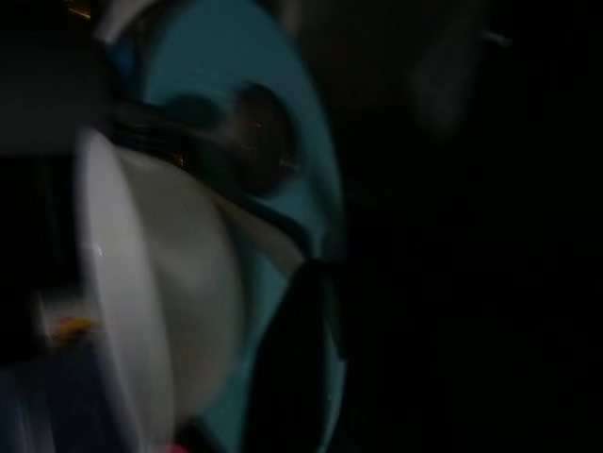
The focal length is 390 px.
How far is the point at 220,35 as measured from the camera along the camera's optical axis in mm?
140

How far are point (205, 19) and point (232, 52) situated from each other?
0.056 feet

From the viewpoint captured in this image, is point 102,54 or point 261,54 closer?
point 261,54

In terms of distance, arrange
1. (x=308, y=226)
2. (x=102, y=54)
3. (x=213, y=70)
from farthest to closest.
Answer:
(x=102, y=54) > (x=213, y=70) > (x=308, y=226)

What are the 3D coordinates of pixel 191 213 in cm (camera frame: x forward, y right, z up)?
(13.7, -4.0, 0.4)

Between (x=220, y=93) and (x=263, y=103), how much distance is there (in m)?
0.032

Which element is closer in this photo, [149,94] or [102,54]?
[149,94]

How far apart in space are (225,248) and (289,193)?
0.115ft

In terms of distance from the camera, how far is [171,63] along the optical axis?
171 mm

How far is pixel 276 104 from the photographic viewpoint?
0.408 feet

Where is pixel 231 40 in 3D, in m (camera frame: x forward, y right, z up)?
(0.136, -0.026, 0.066)

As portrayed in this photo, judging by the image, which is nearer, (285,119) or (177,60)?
(285,119)

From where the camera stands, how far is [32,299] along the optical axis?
449mm

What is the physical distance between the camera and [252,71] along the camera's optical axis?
0.433 feet

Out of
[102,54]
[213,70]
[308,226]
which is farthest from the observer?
[102,54]

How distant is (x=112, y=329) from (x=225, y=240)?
0.083m

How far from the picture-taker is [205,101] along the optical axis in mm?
163

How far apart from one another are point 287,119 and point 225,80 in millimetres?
44

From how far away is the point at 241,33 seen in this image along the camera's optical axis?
5.06 inches

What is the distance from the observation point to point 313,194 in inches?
4.35

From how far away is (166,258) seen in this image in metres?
0.130

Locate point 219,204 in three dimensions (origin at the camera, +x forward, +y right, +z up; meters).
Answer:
(0.146, -0.033, 0.008)

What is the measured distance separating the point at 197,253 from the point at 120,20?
0.990 feet
